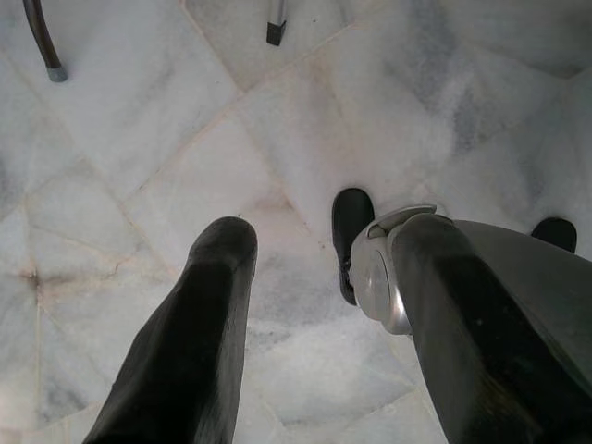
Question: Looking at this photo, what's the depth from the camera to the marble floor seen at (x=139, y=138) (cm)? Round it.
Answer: 60

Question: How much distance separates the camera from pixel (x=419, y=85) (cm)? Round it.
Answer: 57

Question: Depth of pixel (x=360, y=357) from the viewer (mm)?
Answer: 631

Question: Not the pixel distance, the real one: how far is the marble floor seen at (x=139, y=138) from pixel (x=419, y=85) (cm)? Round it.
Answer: 45

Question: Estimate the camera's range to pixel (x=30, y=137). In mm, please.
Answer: 605

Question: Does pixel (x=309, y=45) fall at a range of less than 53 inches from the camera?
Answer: Yes.

